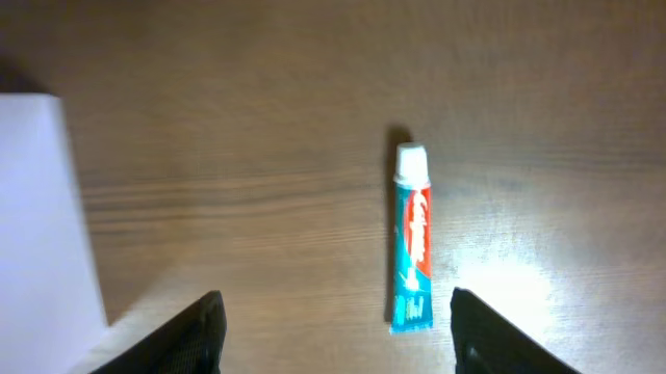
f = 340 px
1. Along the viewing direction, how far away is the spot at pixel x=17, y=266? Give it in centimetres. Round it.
20 cm.
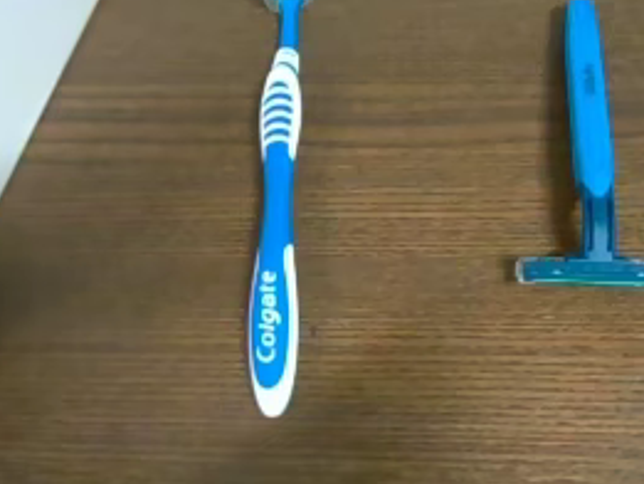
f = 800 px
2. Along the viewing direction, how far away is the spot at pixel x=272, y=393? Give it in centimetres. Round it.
21 cm.
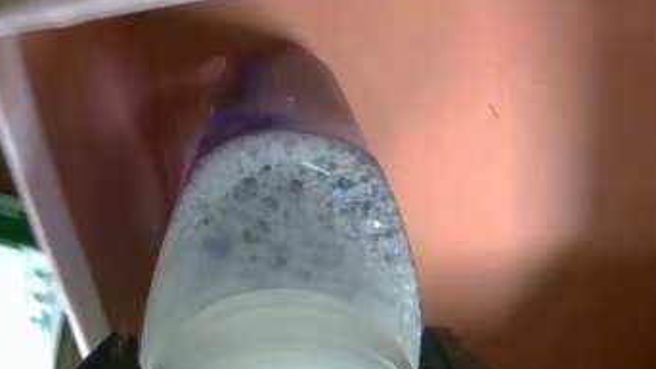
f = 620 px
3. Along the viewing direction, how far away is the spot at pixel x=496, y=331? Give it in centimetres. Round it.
24 cm.
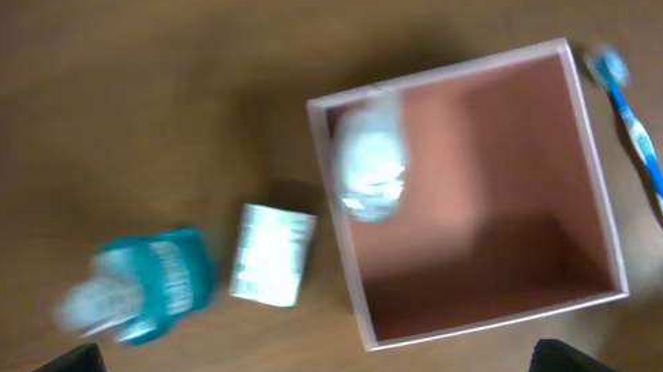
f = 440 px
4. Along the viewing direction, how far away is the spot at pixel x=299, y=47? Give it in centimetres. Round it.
44 cm.
